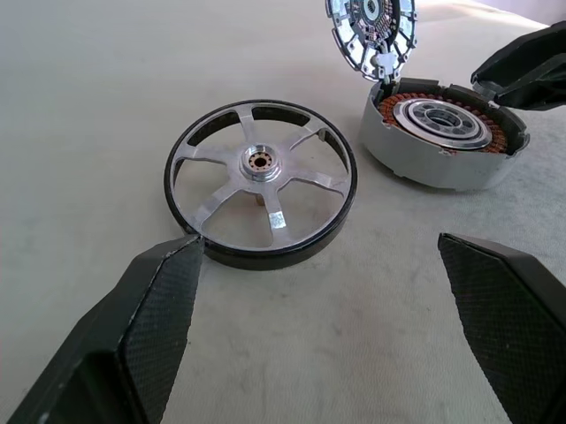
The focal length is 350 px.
distance the black-rimmed spoked rotor at <261, 180> and the spot at <401, 107>
Round it. Answer in a sentence. Answer: The real-world distance between the black-rimmed spoked rotor at <261, 180> and the spot at <401, 107> is approximately 12cm.
Out of the spot at <466, 131> and the black-rimmed spoked rotor at <261, 180>, which one is the farther away? Answer in a sentence. Answer: Ranking the spot at <466, 131> and the black-rimmed spoked rotor at <261, 180> by depth, the farther comes out as the spot at <466, 131>.
What is the distance between the camera and the spot at <72, 275>? Round it. Answer in a sentence. Answer: Measured from the camera, the spot at <72, 275> is 14cm away.
